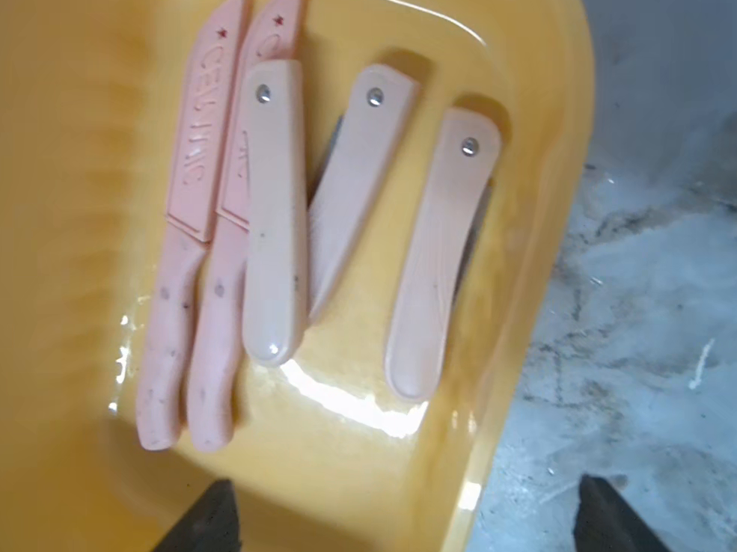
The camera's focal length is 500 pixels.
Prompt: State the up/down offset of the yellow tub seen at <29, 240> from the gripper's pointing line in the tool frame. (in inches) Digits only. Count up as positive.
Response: 0.4

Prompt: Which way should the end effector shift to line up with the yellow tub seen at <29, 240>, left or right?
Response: left

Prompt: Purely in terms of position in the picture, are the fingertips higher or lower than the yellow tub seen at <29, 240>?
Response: Lower.

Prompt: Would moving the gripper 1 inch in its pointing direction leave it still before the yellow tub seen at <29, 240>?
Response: Yes.

